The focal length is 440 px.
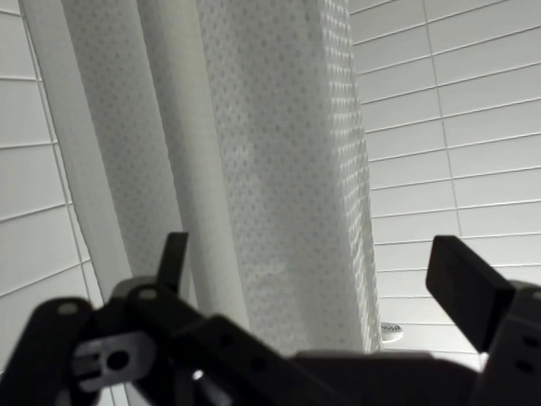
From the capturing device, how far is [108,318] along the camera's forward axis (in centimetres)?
10.7

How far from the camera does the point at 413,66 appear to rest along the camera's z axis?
1.114 metres

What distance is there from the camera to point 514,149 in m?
1.071

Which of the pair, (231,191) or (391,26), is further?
(391,26)

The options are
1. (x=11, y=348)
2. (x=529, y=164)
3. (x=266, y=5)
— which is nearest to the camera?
(x=266, y=5)

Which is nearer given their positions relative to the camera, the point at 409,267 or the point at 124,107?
the point at 124,107

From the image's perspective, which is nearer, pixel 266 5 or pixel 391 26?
pixel 266 5

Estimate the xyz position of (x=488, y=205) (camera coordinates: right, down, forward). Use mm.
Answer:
(526, 6, 1122)

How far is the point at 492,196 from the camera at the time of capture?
3.652ft

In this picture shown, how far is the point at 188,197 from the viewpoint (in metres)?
0.282

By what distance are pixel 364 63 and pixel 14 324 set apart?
1007mm

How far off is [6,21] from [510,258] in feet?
3.779

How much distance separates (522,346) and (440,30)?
1.126 m

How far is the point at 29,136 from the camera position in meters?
0.471

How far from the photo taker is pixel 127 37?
0.273 metres

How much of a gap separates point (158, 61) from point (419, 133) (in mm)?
983

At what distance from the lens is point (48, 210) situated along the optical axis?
486mm

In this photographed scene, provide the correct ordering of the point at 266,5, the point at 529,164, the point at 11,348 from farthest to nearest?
the point at 529,164, the point at 11,348, the point at 266,5

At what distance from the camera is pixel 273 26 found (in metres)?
0.235

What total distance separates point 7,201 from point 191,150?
279 mm

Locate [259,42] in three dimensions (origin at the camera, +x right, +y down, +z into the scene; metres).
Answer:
(-0.007, -0.088, 0.241)

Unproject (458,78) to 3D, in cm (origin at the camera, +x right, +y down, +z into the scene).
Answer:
(44.1, -29.5, 108.2)

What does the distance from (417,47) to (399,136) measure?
0.216 metres
